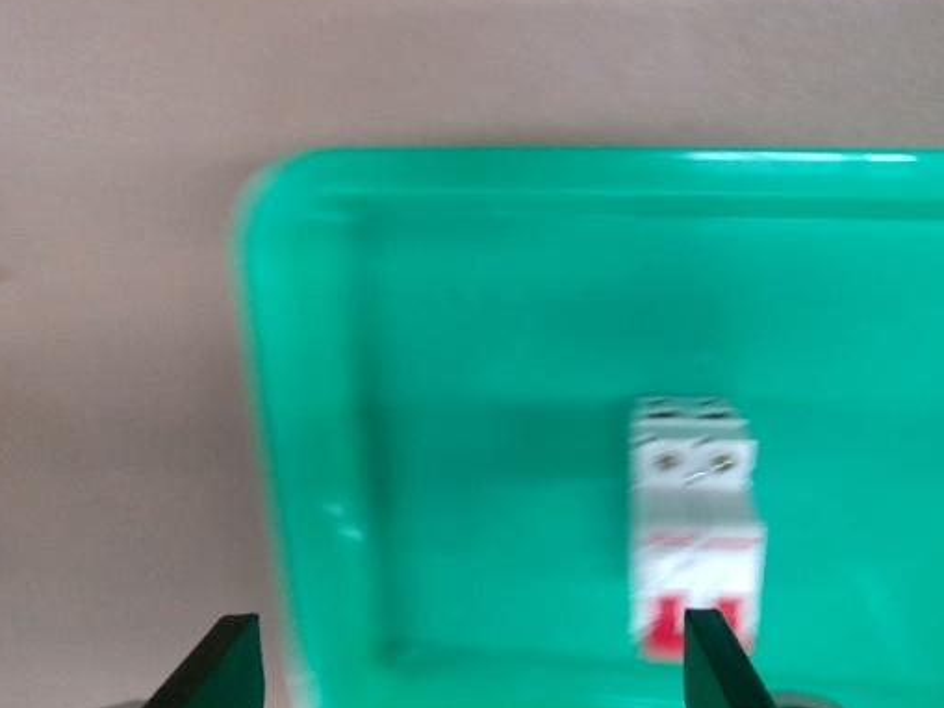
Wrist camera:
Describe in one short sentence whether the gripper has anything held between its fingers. The gripper's fingers are apart and nothing is held between them.
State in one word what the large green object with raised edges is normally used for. Holding
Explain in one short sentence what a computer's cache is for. A cache stores frequently used data so that it can be accessed more quickly.
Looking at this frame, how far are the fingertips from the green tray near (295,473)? approx. 127 mm
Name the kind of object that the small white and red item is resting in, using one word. Tray
